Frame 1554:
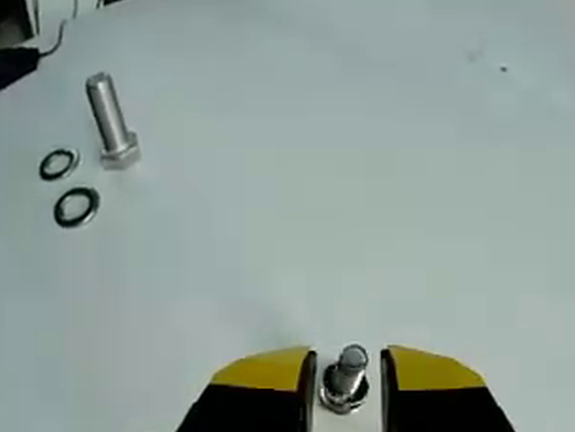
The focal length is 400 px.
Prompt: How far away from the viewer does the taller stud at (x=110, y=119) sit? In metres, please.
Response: 0.232

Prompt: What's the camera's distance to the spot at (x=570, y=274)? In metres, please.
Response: 0.191

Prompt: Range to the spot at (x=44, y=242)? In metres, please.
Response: 0.214

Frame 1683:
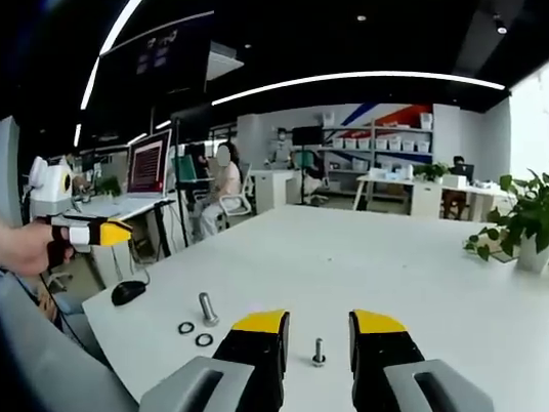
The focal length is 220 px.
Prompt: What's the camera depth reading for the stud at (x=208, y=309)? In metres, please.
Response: 0.341

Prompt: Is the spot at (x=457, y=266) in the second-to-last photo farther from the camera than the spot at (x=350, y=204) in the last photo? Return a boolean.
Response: False

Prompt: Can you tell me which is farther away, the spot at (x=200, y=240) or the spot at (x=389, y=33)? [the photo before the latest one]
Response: spot at (x=389, y=33)

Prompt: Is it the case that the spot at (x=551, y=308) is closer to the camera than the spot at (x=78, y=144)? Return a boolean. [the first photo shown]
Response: True

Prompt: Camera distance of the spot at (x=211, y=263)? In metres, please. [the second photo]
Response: 0.592

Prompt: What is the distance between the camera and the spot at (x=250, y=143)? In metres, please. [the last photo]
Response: 6.485

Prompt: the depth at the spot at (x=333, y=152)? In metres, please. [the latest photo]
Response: 5.440

